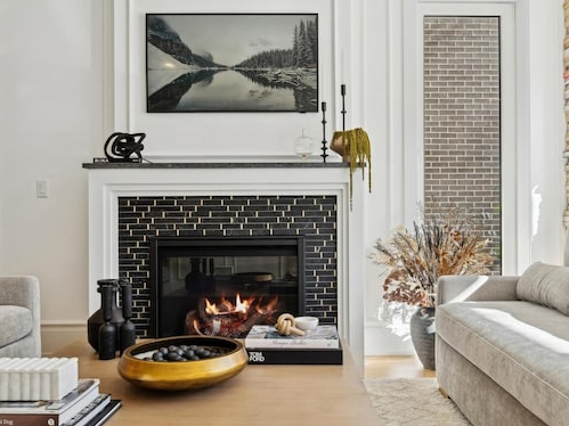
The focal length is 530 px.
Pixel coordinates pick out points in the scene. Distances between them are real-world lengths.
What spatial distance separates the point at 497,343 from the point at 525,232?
2.00 meters

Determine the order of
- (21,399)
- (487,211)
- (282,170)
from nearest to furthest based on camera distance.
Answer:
(21,399) < (282,170) < (487,211)

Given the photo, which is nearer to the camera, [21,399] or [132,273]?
[21,399]

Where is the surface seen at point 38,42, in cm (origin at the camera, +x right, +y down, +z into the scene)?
(-162, -112, 359)

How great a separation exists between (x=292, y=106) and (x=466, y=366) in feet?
6.53

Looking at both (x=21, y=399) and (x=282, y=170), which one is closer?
(x=21, y=399)

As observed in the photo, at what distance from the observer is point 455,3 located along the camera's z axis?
3756mm

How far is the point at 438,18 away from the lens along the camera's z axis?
376 cm

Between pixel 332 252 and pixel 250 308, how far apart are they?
61 cm

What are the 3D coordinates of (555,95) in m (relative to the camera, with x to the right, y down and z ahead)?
(1.84, -0.80, 3.58)

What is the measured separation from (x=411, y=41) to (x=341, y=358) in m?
2.55

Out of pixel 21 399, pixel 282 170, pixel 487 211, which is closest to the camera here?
pixel 21 399

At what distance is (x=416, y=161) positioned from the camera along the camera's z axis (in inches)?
141

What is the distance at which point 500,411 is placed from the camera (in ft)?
5.97

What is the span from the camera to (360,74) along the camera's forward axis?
3556mm

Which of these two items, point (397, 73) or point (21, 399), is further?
point (397, 73)

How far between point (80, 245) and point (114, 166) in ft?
2.41

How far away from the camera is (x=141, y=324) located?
319 cm

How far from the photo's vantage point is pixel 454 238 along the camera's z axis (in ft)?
10.6

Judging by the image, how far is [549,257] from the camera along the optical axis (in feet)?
11.7

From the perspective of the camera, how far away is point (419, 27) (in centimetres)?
374

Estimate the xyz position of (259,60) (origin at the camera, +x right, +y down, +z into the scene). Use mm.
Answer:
(-163, -996, 3525)

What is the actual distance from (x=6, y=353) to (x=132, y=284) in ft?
2.83
